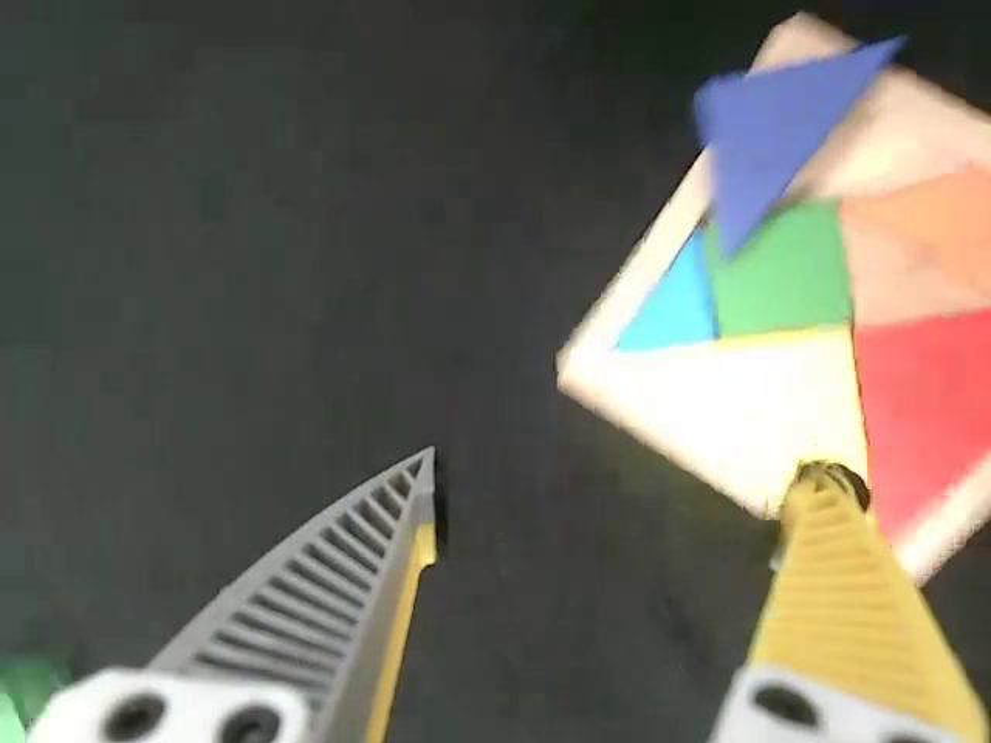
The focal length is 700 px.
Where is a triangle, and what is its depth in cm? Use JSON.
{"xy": [765, 123], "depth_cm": 18.9}
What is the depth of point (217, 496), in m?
0.268
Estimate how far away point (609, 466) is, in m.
0.226
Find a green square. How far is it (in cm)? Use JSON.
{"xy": [785, 279], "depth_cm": 19.8}
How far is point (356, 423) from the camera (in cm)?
24.5
